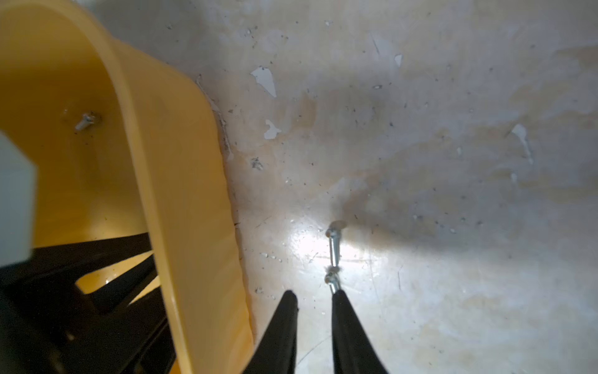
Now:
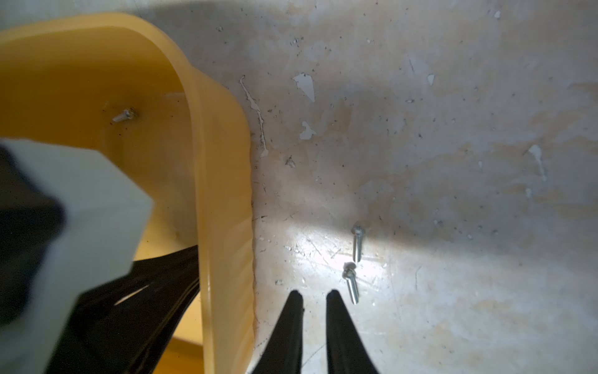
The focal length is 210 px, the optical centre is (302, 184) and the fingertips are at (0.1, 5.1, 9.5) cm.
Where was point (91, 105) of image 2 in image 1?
[48, 117]
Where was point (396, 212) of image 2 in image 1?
[372, 209]
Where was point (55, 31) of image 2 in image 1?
out of view
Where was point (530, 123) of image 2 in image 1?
[511, 100]
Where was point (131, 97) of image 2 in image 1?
[90, 101]
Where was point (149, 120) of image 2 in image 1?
[113, 123]
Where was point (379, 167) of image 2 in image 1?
[351, 163]
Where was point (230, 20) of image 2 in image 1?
[179, 15]
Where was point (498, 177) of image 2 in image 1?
[479, 163]
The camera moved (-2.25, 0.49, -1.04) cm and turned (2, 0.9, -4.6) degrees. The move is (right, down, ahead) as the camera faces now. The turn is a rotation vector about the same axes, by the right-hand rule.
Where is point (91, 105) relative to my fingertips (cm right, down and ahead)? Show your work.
Same point in image 1: (48, 117)
Lens distortion: small
Corrected for the turn = (48, 117) rotated by (-2, -0.9, 4.6) degrees = (49, 103)
Parallax in x = 49 - 91 = -42 px
Pixels from centre = 49 - 302 = -253 px
Depth = (focal length * move right - pixels from centre * move ahead) / parallax = (210 * (-2.25) - (-253) * (-1.04)) / (-42) = (-472.5 - 263.12) / (-42) = -735.62 / (-42) = 17.5 cm
Right of the camera: about -17.7 cm
Down from the camera: about -6.2 cm
Offset = (right, down, depth) - fingertips = (-17.7, -6.2, 17.5) - (0.1, 5.1, 9.5) = (-17.8, -11.3, 8.0) cm
If I closed now, would that point be between the fingertips? no
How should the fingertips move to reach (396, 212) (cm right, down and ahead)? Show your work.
Same point in image 1: (372, 209)
Lens distortion: small
Corrected for the turn = (372, 209) rotated by (-2, -0.9, 4.6) degrees = (366, 222)
Parallax in x = 366 - 396 = -30 px
Pixels from centre = 366 - 302 = 64 px
Depth = (focal length * move right - pixels from centre * move ahead) / parallax = (210 * (-2.25) - 64 * (-1.04)) / (-30) = (-472.5 - (-66.56)) / (-30) = -405.94 / (-30) = 13.5 cm
Right of the camera = (x - centre x) * depth / focal length = (396 - 302) * 13.5 / 210 = 6.0 cm
Down from the camera = (y - centre y) * depth / focal length = (212 - 184) * 13.5 / 210 = 1.8 cm
Offset = (right, down, depth) - fingertips = (6.0, 1.8, 13.5) - (0.1, 5.1, 9.5) = (5.9, -3.3, 4.0) cm
If I closed now, would that point be between the fingertips? no
